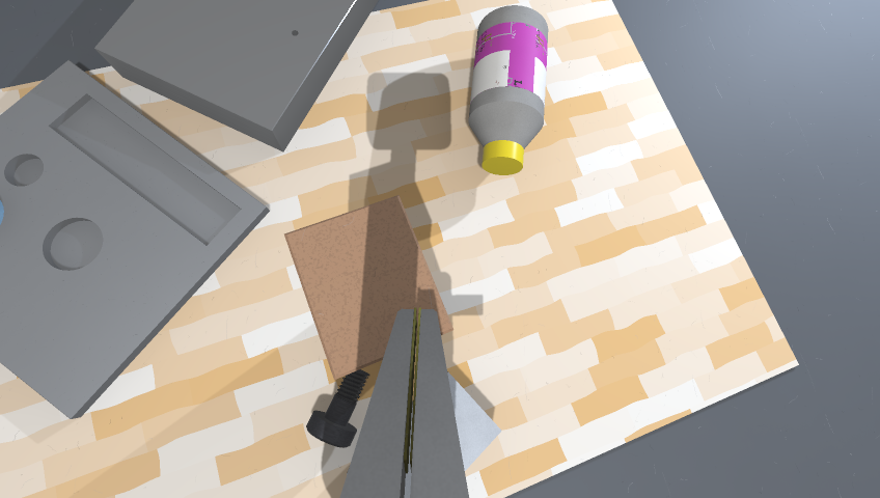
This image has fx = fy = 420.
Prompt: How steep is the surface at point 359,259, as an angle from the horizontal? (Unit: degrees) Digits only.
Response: 0

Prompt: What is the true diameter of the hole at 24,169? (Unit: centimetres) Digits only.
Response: 2.4

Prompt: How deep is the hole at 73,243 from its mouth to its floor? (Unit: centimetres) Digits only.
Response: 0.7

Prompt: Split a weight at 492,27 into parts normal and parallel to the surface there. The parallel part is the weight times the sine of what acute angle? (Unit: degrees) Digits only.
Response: 46

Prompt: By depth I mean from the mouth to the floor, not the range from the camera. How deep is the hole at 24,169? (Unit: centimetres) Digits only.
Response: 0.8

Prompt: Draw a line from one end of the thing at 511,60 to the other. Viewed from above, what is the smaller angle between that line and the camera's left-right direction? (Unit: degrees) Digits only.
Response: 84

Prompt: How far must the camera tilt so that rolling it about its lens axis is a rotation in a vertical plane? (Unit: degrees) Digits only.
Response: 75

